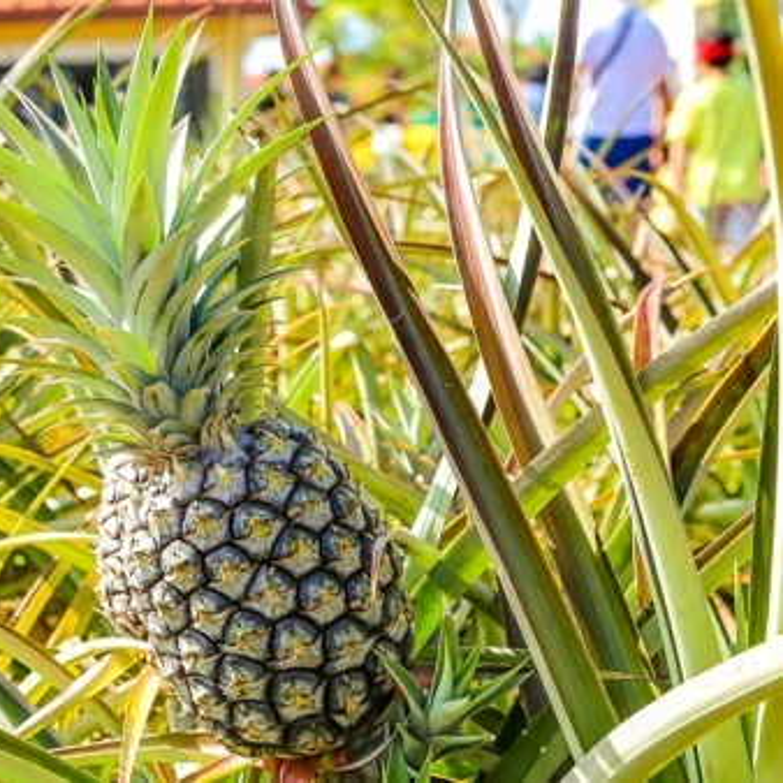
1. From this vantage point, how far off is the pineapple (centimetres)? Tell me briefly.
Maybe 100.4cm.
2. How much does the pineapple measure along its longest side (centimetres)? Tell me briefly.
Roughly 31.5cm.
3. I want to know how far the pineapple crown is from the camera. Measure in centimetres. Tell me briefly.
I'd estimate 97.8cm.
